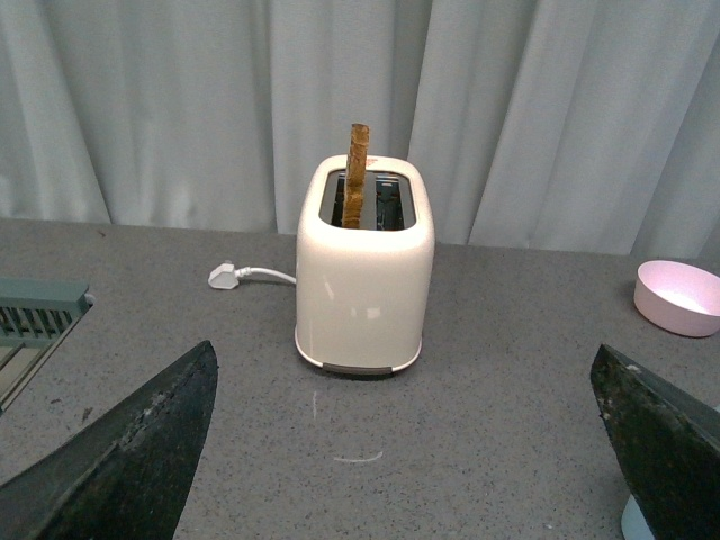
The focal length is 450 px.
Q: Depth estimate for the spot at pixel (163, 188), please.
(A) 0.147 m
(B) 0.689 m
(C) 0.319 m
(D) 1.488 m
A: B
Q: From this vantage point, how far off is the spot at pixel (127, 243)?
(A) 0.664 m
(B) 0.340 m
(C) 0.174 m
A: A
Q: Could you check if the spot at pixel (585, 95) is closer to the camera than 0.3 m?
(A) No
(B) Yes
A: A
